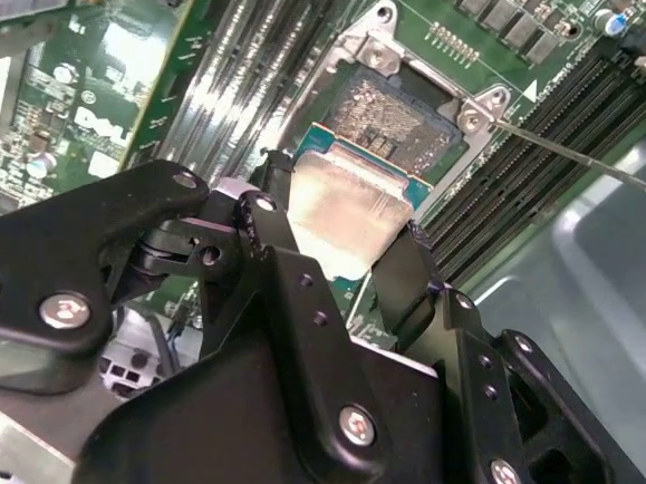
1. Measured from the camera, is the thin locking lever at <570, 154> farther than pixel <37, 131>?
no
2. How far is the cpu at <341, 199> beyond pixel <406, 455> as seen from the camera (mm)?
73 millimetres
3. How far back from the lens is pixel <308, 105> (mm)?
174 millimetres
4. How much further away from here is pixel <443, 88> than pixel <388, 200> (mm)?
24 millimetres
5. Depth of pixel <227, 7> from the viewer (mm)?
151 millimetres
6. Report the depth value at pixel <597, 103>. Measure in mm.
173 millimetres
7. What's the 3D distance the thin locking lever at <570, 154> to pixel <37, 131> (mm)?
203 millimetres
